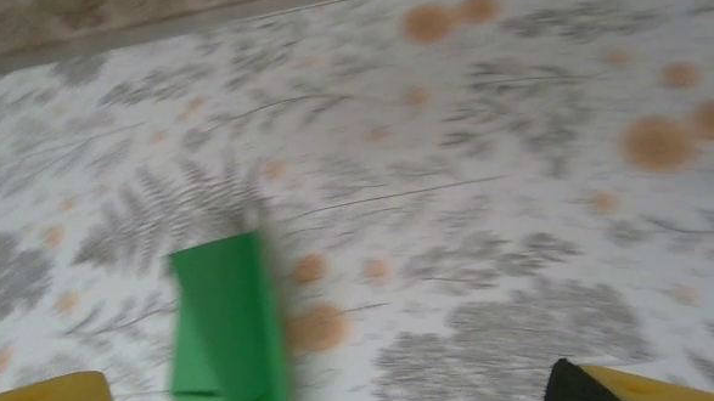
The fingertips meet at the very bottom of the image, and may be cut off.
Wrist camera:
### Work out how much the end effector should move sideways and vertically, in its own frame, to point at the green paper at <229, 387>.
5.7 centimetres to the left / 13.4 centimetres down

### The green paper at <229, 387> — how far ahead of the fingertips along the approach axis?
About 13.3 centimetres

